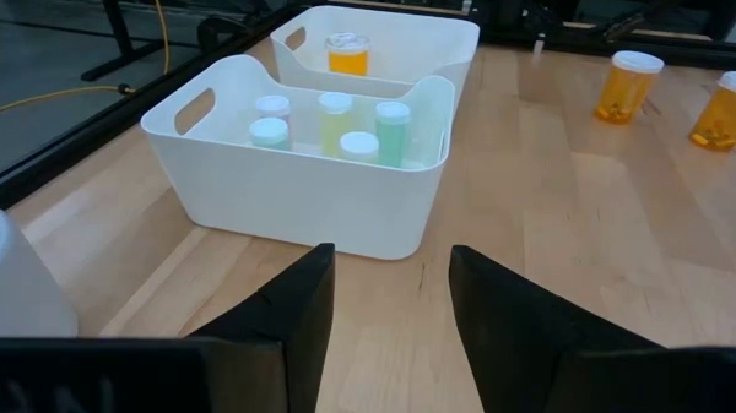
Q1. What lateral offset do the fingertips have to make up to be aligned with the white pot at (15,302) (inches)? A rough figure will do. Write numbers in words.
A1. left by six inches

Q2. fingertips to the white pot, forward component along the gripper's axis only (inches)? A rough figure will do. Write numbers in words.
A2. two inches

Q3. Vertically, in the gripper's view, how far is the white pot from the jaws' center line (inches)? A rough figure will do. Write numbers in words.
A3. down by two inches

